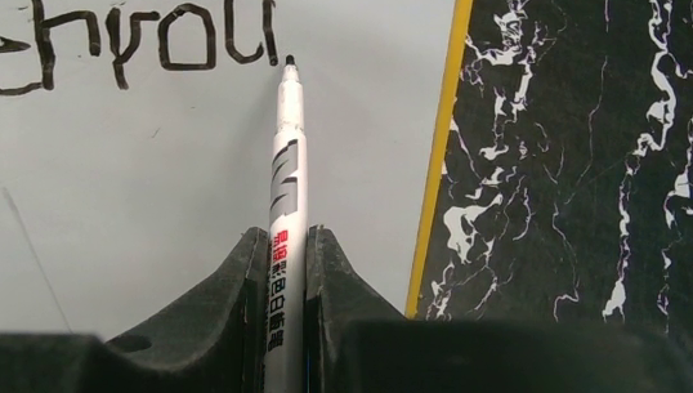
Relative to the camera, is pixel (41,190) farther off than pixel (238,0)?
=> Yes.
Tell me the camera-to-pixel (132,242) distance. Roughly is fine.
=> 22 cm.
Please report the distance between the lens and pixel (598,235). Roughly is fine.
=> 42 cm.
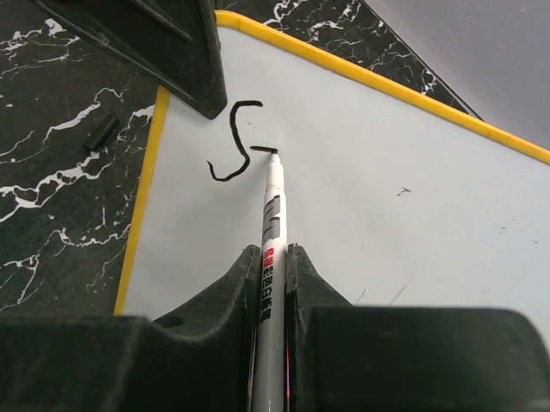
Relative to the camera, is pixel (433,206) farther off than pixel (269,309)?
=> Yes.
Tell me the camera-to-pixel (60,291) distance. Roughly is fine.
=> 32 cm.
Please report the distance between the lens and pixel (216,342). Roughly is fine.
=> 6 cm.
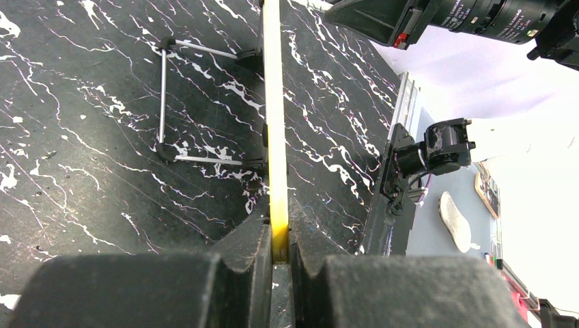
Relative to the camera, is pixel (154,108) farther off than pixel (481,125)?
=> No.
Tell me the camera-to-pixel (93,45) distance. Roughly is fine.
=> 31 cm.
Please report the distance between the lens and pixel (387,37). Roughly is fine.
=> 32 cm.
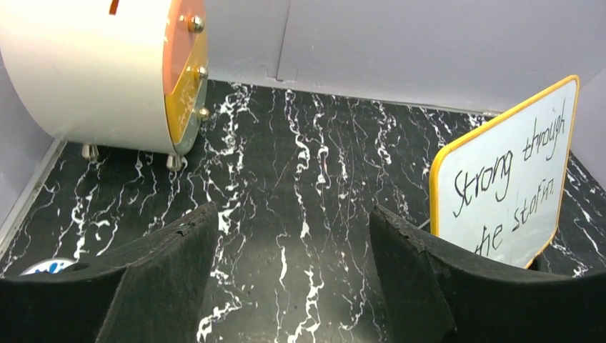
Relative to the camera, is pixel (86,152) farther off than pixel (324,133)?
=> No.
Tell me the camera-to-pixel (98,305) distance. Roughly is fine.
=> 6 cm.
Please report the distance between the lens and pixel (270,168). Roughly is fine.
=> 54 cm.
